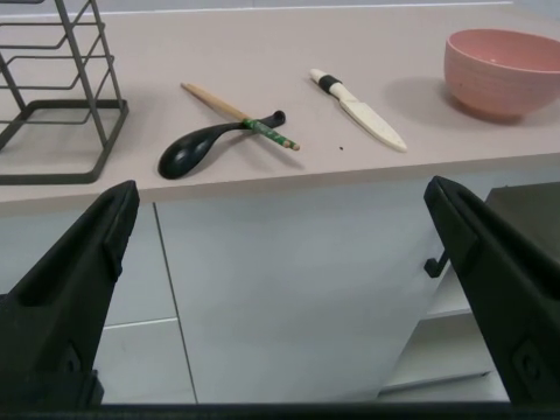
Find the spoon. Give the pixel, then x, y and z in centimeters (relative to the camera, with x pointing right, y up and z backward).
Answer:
[201,146], at (-7.5, 6.0, -35.8)

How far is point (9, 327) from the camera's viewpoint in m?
0.069

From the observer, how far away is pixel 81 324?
8.2cm

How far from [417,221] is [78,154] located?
389 mm

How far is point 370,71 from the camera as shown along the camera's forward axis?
0.580 m

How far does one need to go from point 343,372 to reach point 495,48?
59.6cm

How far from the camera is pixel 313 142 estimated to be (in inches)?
16.38

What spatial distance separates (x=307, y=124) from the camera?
0.447 meters

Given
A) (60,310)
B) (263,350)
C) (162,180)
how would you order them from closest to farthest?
(60,310) < (162,180) < (263,350)

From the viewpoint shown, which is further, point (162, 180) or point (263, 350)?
point (263, 350)

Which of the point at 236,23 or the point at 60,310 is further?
the point at 236,23

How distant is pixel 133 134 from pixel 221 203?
0.130 meters

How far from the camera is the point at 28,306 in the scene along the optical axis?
76 millimetres

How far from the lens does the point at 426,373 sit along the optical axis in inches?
34.94

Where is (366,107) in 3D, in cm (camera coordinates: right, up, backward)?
(10.4, 12.3, -46.7)

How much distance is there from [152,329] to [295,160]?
31.1cm

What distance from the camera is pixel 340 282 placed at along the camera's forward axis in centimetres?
52.7

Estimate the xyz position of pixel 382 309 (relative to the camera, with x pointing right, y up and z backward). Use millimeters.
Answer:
(158, -156, -602)
